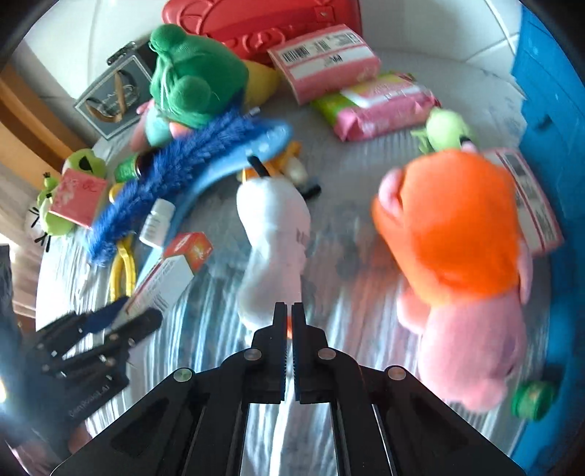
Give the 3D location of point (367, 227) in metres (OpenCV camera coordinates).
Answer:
(0.070, -0.020, 0.192)

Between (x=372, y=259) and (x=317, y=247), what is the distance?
49 millimetres

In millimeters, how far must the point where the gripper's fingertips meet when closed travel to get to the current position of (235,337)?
90

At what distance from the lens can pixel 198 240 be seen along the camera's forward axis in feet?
0.61

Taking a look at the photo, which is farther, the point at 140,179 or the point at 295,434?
the point at 140,179

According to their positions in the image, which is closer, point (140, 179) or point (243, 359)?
point (243, 359)

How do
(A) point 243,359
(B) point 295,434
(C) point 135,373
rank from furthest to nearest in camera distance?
1. (C) point 135,373
2. (B) point 295,434
3. (A) point 243,359

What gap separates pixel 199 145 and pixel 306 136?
0.13 meters

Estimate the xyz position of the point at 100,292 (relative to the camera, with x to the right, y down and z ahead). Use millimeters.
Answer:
(-295, 67, 258)

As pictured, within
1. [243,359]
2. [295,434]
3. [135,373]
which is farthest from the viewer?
[135,373]

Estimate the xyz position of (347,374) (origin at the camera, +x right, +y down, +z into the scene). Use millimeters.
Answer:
(20, 42, 66)

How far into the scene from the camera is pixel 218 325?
0.20m

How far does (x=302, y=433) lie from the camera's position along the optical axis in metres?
0.15

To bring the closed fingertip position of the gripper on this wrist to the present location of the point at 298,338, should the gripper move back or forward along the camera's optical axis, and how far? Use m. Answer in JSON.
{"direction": "back", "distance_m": 0.038}

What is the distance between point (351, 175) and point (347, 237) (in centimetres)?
6.8

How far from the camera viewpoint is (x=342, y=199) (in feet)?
0.68

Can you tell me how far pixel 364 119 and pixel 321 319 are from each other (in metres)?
0.20

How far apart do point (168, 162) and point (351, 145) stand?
0.20 m

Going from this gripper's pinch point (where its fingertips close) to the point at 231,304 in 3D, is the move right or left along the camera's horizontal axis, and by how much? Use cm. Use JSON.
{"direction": "left", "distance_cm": 5.5}

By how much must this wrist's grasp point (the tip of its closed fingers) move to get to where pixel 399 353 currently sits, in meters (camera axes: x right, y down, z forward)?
(0.088, 0.048, 0.023)

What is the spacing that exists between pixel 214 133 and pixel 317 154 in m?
0.11

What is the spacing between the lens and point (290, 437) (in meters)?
0.15

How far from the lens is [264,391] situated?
6.5cm

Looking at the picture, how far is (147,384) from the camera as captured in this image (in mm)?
192

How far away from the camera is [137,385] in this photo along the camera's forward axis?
194 millimetres

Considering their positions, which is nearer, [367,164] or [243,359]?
[243,359]

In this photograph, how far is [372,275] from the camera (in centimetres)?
17.8
